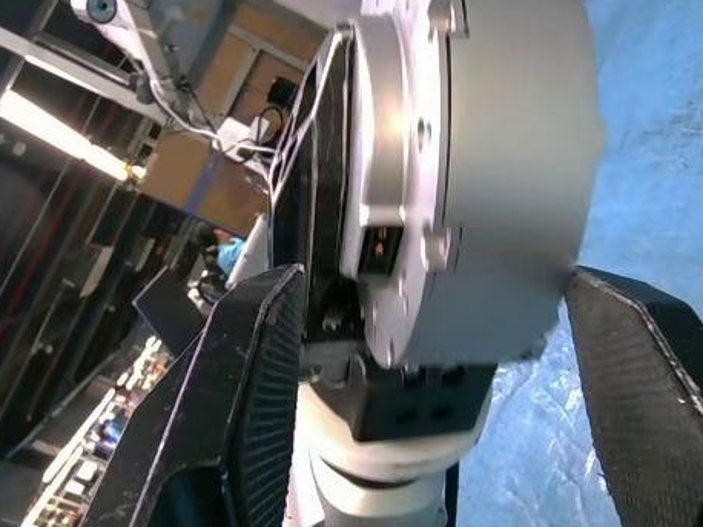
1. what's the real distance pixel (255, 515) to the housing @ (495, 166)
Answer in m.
0.054 m
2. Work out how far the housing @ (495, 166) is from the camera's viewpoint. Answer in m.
0.085 m
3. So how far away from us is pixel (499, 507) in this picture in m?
0.337 m
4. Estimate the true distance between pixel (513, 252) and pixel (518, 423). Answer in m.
0.290 m
